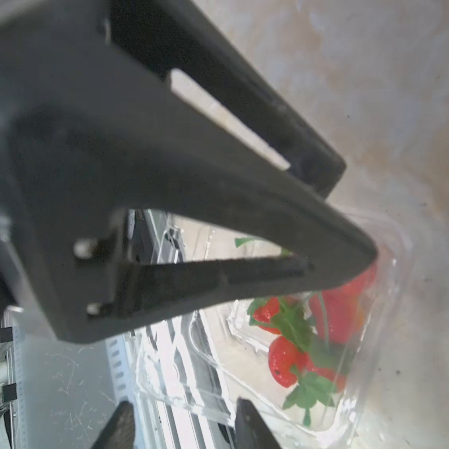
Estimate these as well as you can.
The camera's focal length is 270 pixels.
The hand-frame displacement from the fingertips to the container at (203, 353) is 1.2 cm right, 7.4 cm down and 9.1 cm forward.
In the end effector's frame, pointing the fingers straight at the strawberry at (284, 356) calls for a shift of 5.6 cm right and 3.4 cm down.
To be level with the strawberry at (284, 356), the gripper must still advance 5.1 cm.
